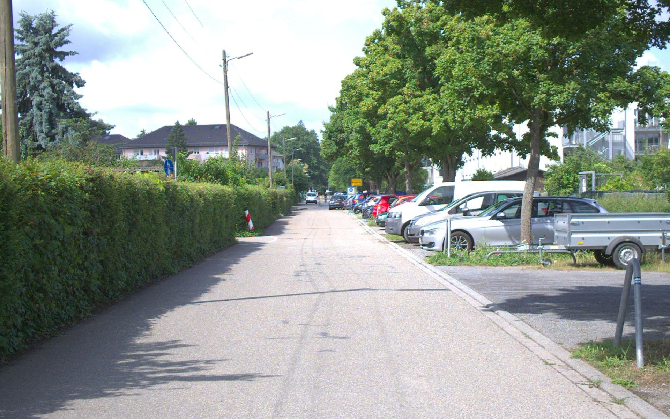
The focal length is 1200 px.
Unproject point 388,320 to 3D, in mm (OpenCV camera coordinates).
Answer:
(646, 1327, 13850)

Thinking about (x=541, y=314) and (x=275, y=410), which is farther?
(x=541, y=314)

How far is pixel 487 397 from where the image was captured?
8817mm

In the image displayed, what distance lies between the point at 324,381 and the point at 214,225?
717 inches

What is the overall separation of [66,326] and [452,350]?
4.11m

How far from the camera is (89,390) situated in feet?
29.3

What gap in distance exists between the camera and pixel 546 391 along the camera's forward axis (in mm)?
9071

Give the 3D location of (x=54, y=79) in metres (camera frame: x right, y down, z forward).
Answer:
(-17.08, -7.67, 73.48)

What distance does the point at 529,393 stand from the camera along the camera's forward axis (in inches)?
355

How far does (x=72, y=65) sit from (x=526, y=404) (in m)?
68.9

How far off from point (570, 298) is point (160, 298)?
569 centimetres

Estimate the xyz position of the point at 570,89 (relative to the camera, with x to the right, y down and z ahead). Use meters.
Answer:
(4.64, -2.24, 23.39)

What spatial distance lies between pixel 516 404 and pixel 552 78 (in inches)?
618

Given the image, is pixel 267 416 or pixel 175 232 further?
pixel 175 232

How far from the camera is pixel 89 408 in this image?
8.18 metres

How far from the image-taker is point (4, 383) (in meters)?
9.19

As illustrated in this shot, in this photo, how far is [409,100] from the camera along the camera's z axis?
38.2 m

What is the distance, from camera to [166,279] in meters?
19.8

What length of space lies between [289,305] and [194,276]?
5.80 metres

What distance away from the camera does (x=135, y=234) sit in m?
16.2

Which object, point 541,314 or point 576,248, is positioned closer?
point 541,314

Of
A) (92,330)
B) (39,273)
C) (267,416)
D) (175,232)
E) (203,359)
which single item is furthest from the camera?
(175,232)

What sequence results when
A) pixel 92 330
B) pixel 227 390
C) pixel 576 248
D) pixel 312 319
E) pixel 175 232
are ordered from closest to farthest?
pixel 227 390, pixel 92 330, pixel 312 319, pixel 175 232, pixel 576 248
